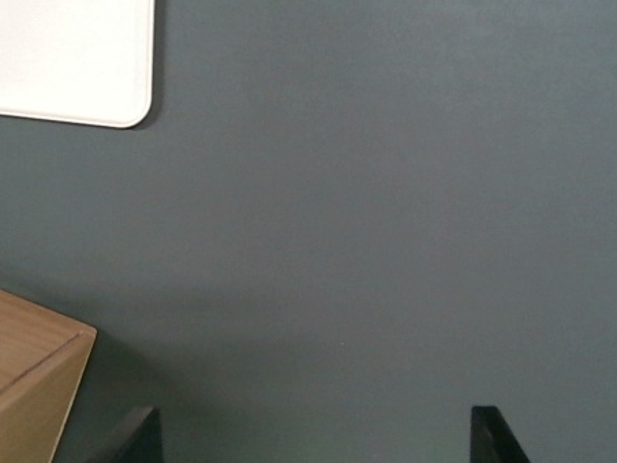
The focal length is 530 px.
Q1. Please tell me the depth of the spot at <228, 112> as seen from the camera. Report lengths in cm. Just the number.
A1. 57.7

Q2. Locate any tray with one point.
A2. <23, 43>

